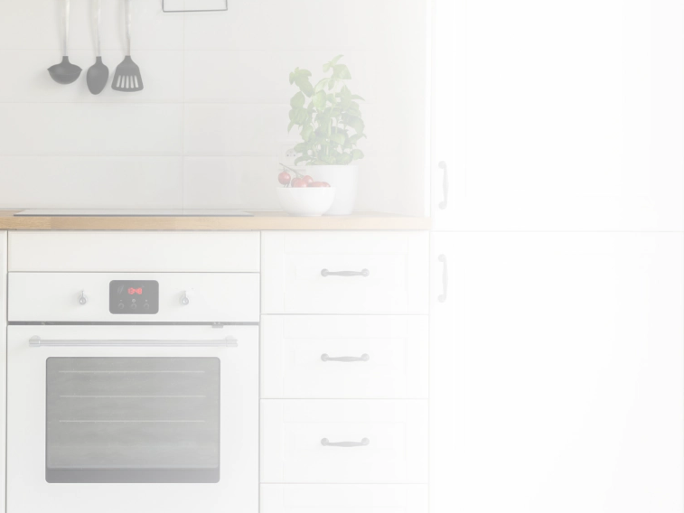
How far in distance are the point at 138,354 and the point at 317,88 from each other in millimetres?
765

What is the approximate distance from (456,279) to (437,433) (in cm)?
34

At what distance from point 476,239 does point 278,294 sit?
440 millimetres

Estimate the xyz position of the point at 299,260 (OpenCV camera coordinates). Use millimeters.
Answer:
(-95, 9, 2114)

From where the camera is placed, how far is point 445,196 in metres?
2.17

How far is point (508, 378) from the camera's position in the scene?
220cm

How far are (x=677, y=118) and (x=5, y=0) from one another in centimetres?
168

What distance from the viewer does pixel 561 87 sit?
7.18 feet

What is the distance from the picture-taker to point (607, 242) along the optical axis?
2.22 meters

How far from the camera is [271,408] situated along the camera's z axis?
2117 mm

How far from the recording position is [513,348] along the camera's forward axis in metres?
2.20

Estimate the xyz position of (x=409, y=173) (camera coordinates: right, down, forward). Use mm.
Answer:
(153, -198, 2395)

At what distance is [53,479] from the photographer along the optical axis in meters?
2.01

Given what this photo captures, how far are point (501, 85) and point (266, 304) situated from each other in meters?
0.68

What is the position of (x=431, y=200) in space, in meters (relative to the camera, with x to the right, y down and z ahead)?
(0.19, -0.12, 2.20)

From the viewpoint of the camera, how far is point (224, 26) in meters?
2.66

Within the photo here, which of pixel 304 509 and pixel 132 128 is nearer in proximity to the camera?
pixel 304 509

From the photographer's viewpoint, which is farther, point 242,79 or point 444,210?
point 242,79

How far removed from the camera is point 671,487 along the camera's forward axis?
2282 millimetres

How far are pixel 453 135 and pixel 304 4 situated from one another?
0.75 metres
